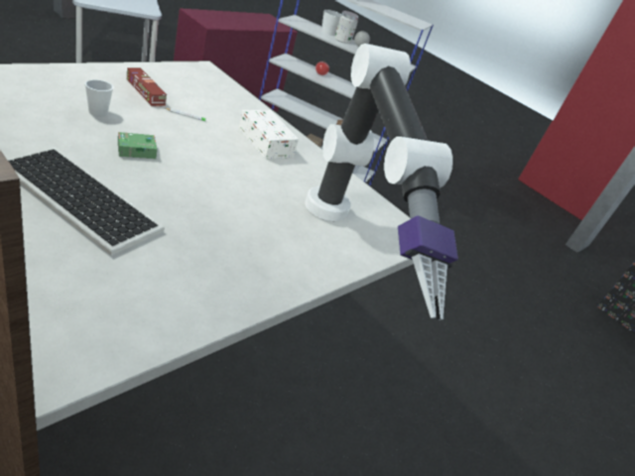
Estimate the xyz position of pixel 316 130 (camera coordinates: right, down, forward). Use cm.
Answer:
(-1.0, -68.8, 333.0)

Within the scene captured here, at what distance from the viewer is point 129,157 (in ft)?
4.142

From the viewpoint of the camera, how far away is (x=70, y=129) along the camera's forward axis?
1289mm

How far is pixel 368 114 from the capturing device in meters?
1.124

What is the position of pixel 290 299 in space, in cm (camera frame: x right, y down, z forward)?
(-5.4, 12.2, 102.3)

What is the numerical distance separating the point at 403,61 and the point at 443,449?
4.028 ft

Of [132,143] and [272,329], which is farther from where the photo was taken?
[272,329]

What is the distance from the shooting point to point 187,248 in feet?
3.475

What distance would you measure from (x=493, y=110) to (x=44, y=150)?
168.87 inches

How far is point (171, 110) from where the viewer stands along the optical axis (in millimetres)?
1500

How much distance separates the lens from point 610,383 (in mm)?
2161

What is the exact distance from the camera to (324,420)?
5.369 ft

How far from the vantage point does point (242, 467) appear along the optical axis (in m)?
1.444

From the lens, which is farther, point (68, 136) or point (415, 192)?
point (68, 136)

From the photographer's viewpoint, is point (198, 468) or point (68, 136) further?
point (198, 468)

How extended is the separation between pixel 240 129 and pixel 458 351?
1218 millimetres

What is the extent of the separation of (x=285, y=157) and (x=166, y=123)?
0.341 meters
